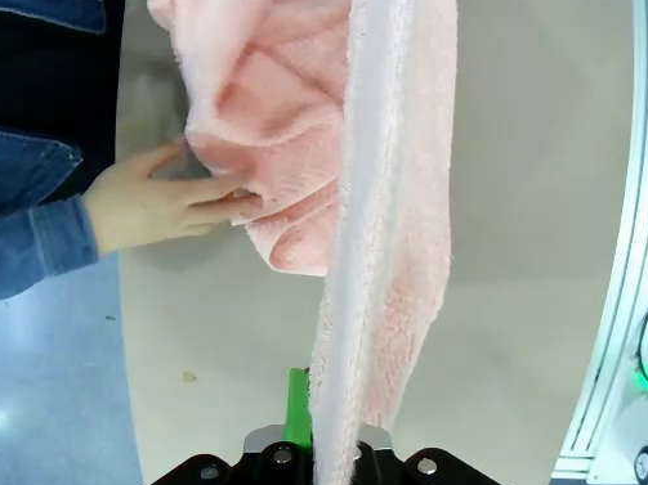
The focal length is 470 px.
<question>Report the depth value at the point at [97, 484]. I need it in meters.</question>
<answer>approximately 1.876 meters</answer>
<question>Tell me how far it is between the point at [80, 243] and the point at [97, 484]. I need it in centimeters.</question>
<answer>approximately 209.6 centimeters</answer>
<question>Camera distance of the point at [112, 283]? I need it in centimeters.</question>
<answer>approximately 160.4 centimeters</answer>
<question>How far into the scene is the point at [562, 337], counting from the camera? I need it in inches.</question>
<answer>approximately 18.9 inches</answer>
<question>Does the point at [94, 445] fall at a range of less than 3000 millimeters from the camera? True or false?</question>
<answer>true</answer>
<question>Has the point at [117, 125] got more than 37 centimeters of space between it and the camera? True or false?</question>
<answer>true</answer>
